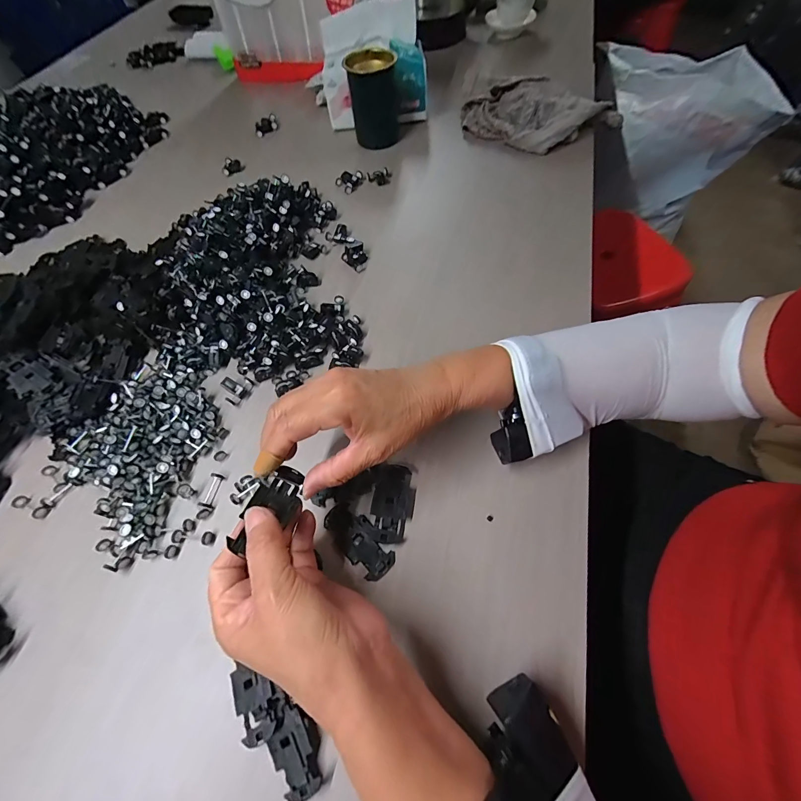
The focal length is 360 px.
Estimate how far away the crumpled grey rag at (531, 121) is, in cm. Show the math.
Edges: (461, 109), (621, 121)
Real span: about 24.2 cm
Span in the image = sqrt((621 - 461)^2 + (121 - 109)^2) = 160 px
Depth = focal length * real span / span in the image = 360 * 24.2 / 160 = 54.5 cm
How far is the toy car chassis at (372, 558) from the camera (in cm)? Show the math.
Edges: (345, 542), (390, 569)
Real span: about 4.2 cm
Span in the image = sqrt((390 - 345)^2 + (569 - 542)^2) = 52 px
Depth = focal length * real span / span in the image = 360 * 4.2 / 52 = 29.1 cm
